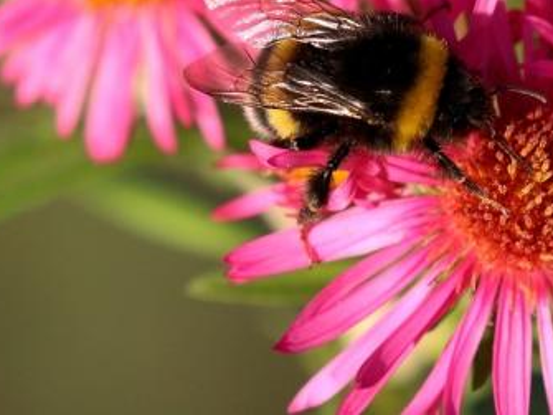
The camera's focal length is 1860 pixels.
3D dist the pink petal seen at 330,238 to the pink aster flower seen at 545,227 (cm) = 1.3
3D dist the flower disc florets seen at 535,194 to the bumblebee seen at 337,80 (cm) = 1.5
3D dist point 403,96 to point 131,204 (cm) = 4.8
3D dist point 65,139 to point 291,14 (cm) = 2.8
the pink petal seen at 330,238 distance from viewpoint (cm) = 11.1
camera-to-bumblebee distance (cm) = 10.9
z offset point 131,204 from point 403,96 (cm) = 4.3
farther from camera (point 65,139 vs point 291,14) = point 65,139
